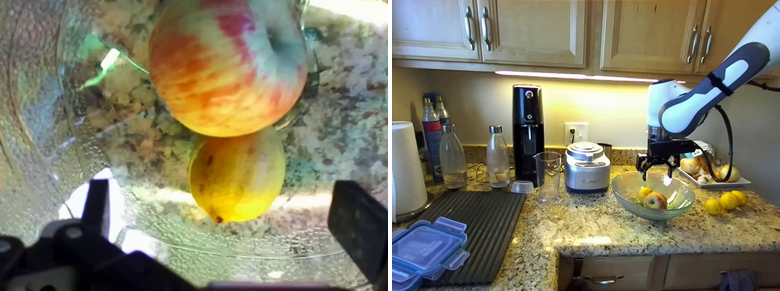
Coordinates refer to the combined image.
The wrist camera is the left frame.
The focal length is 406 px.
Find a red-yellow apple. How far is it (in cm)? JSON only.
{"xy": [230, 55], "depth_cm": 17.6}
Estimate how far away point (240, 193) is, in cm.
23.1
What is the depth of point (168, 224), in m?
0.321
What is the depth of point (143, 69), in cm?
27.3
